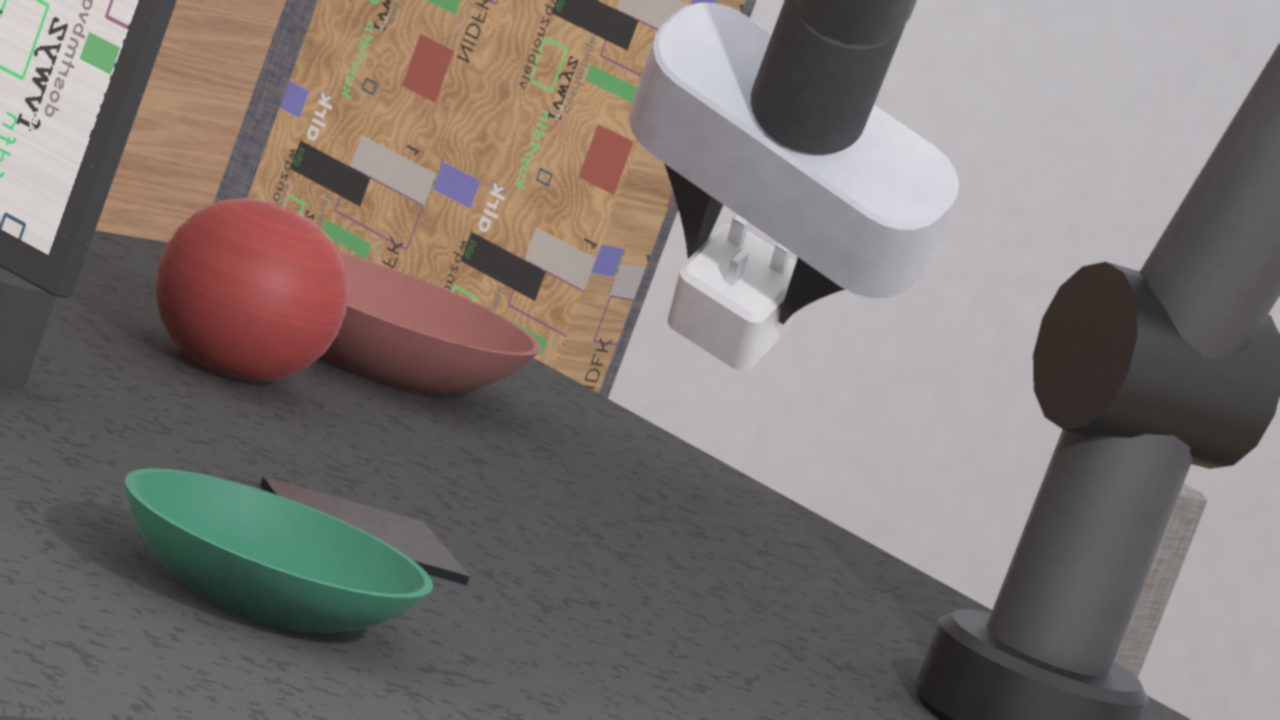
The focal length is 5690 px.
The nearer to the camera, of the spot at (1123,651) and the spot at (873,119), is the spot at (873,119).
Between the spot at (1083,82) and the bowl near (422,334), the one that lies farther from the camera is the spot at (1083,82).
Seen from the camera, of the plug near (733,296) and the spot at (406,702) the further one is the plug near (733,296).
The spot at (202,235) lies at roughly 2.26 m from the camera.
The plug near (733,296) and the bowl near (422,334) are 0.14 m apart.
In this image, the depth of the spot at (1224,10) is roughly 5.91 m.
